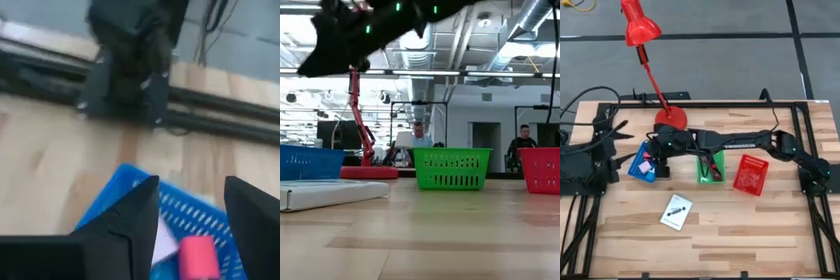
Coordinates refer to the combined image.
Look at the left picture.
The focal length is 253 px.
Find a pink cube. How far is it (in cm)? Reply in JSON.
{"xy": [197, 257], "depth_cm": 23.0}
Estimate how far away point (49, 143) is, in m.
0.312
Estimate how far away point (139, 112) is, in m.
0.342
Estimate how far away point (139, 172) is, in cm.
24.8
